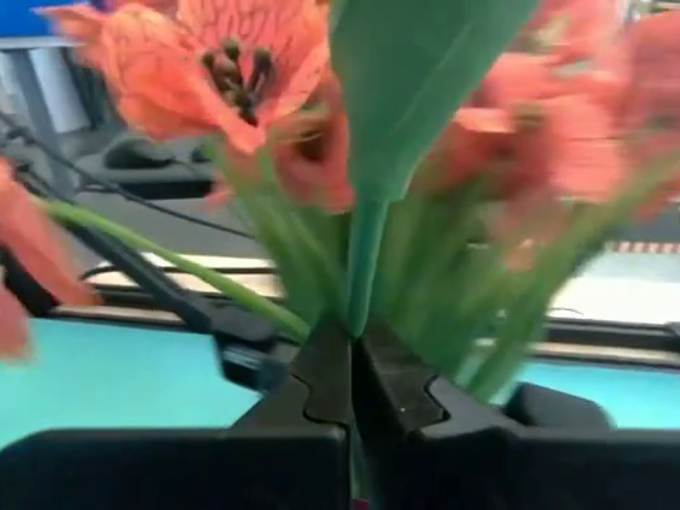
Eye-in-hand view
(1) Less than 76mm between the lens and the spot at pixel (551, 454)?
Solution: Yes
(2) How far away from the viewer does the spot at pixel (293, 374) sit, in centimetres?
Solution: 7.3cm
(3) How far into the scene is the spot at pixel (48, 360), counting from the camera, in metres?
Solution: 0.410m
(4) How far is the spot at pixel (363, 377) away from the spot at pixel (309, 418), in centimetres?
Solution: 2.8cm
